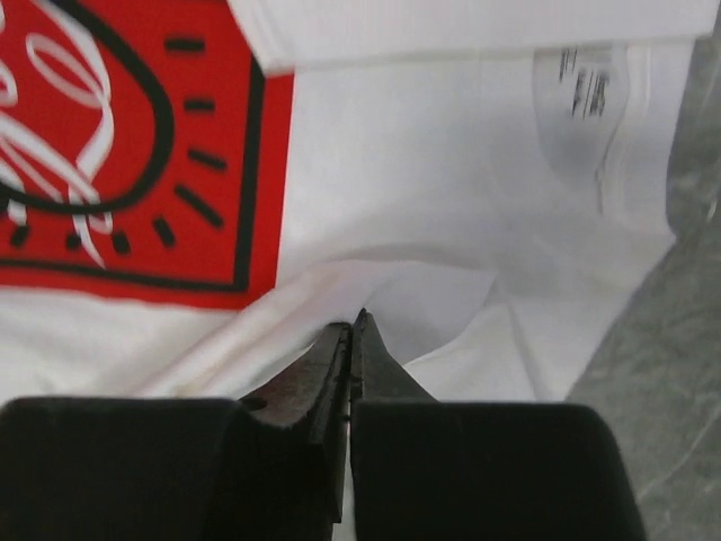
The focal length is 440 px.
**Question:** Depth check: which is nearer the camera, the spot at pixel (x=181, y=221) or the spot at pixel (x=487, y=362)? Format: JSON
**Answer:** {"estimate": "spot at pixel (x=181, y=221)"}

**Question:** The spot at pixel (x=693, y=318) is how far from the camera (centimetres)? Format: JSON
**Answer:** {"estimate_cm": 22.4}

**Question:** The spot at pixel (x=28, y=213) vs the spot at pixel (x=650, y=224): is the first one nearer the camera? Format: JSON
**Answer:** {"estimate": true}

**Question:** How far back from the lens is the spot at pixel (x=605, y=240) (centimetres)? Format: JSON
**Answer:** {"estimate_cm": 20.7}

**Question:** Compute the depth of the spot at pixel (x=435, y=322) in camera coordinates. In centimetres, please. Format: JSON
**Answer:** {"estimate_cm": 19.7}

